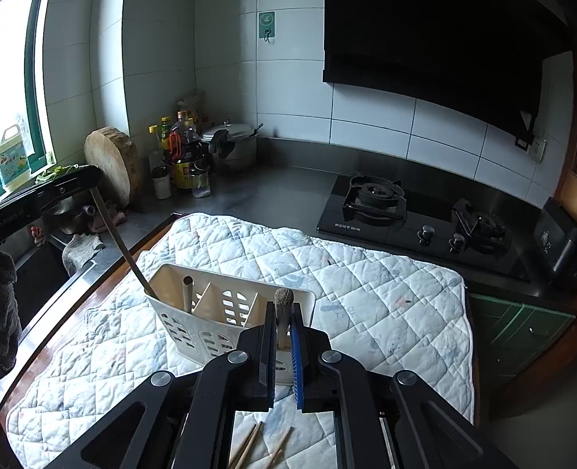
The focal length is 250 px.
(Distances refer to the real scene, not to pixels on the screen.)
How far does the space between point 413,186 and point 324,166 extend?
1.269 ft

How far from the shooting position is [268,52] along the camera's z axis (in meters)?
0.820

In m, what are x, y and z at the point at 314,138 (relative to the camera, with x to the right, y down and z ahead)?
(0.110, -0.410, 0.989)

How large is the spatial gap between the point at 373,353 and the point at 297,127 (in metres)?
0.915

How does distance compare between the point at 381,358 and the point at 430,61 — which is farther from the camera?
the point at 430,61

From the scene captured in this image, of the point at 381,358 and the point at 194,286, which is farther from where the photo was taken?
the point at 381,358

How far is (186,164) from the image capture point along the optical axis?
0.769 meters

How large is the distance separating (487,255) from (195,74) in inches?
55.37

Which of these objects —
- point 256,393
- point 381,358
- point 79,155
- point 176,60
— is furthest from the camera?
point 176,60

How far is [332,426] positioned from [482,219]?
0.798 metres

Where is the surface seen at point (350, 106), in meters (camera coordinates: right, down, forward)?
(0.248, -0.509, 0.866)

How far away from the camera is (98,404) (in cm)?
21.9

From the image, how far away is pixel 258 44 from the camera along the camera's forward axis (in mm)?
807

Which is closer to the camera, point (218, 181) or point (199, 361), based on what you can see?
point (199, 361)

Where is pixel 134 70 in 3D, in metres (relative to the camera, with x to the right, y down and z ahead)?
(-0.556, -0.623, 0.627)

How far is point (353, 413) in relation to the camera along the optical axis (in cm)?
5.3

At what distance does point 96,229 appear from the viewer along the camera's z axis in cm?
60.7

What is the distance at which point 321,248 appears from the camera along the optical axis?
1.815 ft

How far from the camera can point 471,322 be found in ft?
1.241

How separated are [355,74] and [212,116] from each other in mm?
690

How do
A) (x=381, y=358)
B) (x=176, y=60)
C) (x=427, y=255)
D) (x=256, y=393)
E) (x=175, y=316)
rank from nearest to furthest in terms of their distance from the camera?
(x=256, y=393)
(x=175, y=316)
(x=381, y=358)
(x=427, y=255)
(x=176, y=60)

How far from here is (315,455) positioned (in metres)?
0.212

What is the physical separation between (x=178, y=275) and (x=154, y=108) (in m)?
0.850
